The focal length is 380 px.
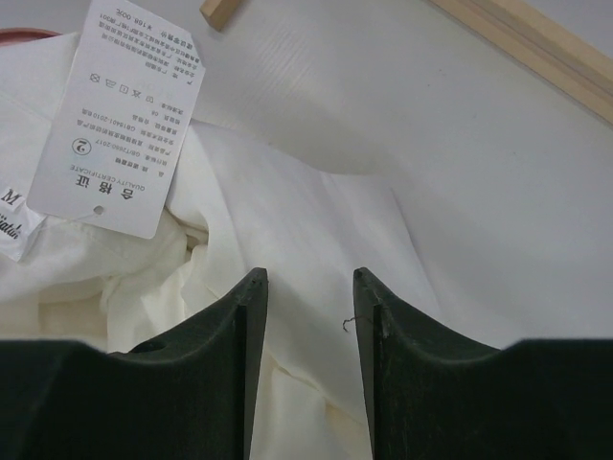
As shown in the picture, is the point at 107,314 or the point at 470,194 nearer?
the point at 107,314

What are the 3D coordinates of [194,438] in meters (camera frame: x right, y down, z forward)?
(-0.021, 0.035, 0.065)

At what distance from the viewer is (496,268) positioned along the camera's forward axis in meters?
0.321

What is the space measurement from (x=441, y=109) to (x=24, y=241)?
0.310 m

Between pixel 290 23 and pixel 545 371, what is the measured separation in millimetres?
370

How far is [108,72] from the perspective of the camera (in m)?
0.158

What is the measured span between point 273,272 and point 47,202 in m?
0.096

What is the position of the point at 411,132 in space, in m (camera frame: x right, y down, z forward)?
(0.086, -0.090, 0.329)

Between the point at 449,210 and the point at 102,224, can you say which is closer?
the point at 102,224

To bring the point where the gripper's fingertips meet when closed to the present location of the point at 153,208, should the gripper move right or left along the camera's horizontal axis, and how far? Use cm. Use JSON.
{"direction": "left", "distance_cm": 7.0}

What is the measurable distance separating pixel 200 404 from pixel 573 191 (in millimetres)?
359

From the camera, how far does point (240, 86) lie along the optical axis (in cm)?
34.1

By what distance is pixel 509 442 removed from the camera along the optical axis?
38mm

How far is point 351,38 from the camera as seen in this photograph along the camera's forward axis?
0.334 metres

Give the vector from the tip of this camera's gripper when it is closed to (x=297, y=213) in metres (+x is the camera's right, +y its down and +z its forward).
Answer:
(-0.006, -0.026, 0.029)

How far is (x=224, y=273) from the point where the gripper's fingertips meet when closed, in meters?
0.036

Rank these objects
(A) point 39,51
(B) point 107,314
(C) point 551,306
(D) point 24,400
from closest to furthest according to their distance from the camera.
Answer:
(D) point 24,400, (A) point 39,51, (B) point 107,314, (C) point 551,306

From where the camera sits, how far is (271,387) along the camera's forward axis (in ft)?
0.569

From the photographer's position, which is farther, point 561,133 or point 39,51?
point 561,133

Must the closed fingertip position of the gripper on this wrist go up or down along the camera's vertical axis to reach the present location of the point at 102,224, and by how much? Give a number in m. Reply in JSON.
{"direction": "up", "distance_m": 0.020}

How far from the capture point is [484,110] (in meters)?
0.325

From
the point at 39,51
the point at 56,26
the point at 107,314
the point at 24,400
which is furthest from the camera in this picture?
the point at 56,26

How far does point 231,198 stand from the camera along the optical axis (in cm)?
15.9

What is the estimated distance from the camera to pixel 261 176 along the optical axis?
17.6cm

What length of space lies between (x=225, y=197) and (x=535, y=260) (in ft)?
0.923

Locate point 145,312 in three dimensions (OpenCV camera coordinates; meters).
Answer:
(-0.087, 0.040, 0.194)

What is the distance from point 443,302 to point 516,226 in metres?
0.090
